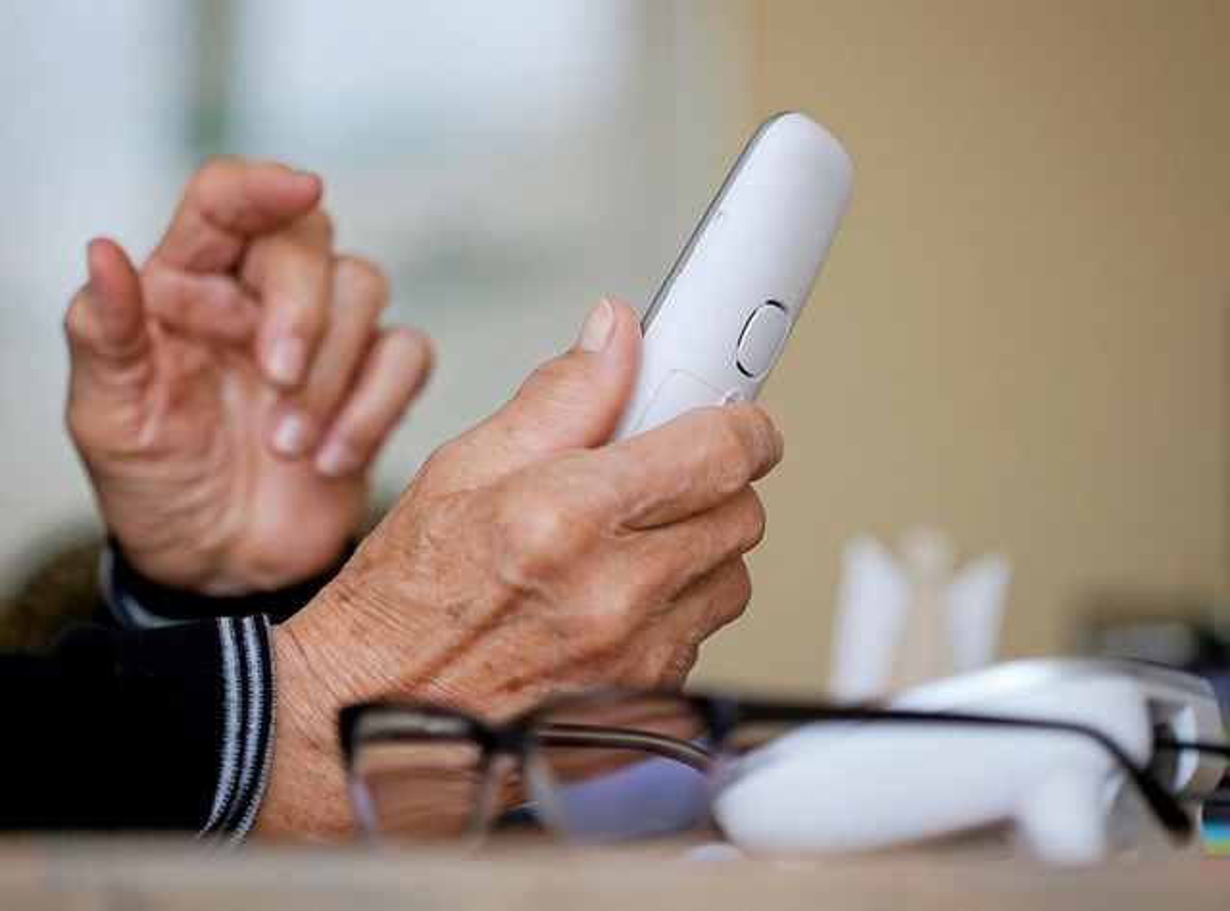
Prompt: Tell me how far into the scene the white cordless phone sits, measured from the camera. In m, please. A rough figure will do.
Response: About 0.63m.

